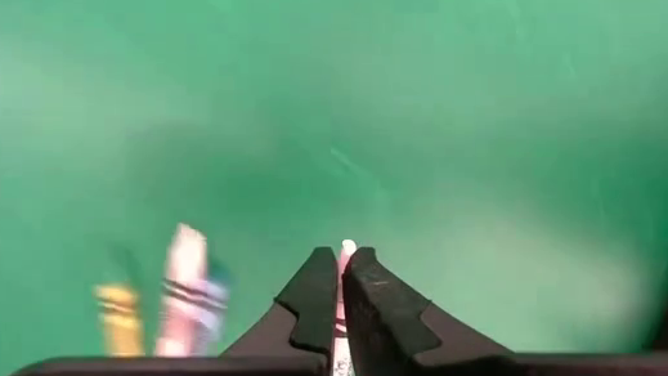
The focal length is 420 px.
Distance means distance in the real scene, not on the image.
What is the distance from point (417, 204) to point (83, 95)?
0.129m

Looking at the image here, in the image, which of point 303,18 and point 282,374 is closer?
point 282,374

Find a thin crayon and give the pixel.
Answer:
[341,319]

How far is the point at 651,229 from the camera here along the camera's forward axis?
170 mm

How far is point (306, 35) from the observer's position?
14.9 cm

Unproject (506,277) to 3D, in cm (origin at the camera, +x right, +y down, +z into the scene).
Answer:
(6.8, 3.6, 16.9)

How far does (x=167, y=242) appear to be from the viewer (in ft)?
0.511

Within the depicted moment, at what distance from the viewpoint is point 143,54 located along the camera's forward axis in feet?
0.476

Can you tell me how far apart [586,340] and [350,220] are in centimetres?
11.1

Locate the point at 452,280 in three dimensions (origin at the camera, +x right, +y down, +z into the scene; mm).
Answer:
(46, 36, 167)

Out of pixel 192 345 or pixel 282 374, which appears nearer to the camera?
pixel 282 374

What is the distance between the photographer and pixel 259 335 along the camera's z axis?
0.062 m

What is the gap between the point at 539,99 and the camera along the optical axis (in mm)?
159

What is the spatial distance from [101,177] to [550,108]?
0.552ft

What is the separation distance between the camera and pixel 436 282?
0.167 metres

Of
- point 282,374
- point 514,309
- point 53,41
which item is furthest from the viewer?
point 514,309

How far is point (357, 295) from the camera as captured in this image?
88 mm
